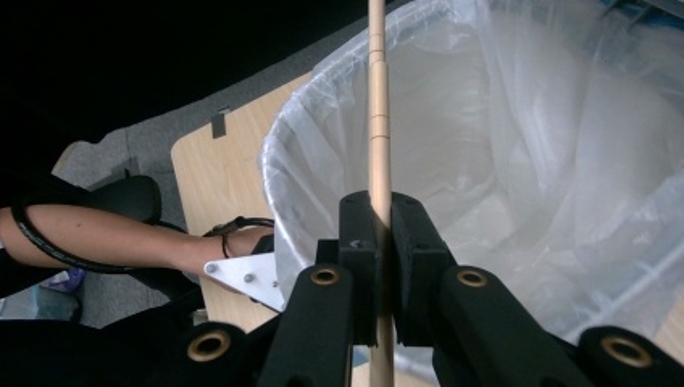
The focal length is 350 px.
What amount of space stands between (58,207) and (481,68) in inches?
17.66

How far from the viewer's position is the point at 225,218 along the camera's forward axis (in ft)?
1.547

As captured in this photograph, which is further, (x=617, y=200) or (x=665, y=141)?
(x=617, y=200)

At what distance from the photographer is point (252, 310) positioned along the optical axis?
0.408 m

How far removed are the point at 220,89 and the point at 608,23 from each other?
133.9 centimetres

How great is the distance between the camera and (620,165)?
199 millimetres

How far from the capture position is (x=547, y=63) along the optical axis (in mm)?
213

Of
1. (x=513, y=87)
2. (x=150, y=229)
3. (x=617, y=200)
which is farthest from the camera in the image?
(x=150, y=229)

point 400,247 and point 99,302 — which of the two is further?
point 99,302

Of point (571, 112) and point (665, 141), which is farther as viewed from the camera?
point (571, 112)

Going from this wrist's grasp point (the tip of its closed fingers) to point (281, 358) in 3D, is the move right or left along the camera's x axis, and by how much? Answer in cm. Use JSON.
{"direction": "left", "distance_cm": 1.7}

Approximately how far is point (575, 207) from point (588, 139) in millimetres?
57

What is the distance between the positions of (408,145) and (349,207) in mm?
243

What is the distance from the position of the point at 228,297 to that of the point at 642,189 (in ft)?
1.312

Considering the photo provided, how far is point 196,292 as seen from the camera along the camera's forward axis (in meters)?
0.622

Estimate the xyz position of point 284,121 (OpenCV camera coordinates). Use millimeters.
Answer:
(-33, -41, 202)

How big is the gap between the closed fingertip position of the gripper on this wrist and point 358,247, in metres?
0.036

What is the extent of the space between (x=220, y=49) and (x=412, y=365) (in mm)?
1278

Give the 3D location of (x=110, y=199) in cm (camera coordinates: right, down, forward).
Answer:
(-31.8, 0.8, 48.0)

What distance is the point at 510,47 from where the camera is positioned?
225mm

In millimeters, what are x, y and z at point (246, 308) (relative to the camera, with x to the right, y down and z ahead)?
(-112, 136, 410)

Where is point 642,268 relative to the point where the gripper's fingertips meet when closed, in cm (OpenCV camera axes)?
(10.4, 2.2, 1.8)

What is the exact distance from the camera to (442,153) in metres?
0.356

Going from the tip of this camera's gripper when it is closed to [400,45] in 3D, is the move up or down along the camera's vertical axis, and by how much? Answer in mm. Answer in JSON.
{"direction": "up", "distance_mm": 99}

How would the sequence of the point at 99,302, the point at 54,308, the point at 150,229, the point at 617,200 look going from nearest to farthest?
the point at 617,200
the point at 150,229
the point at 54,308
the point at 99,302

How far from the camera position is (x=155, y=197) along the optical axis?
0.480m

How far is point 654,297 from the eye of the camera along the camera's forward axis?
0.132 m
